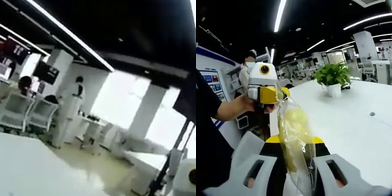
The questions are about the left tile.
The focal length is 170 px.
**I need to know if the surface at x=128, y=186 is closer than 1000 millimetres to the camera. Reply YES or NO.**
NO.

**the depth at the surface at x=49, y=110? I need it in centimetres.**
314.1 centimetres.

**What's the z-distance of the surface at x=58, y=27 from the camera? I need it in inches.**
199.8 inches.

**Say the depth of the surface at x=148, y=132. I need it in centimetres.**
483.7 centimetres.

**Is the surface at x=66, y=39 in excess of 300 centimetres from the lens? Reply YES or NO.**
YES.

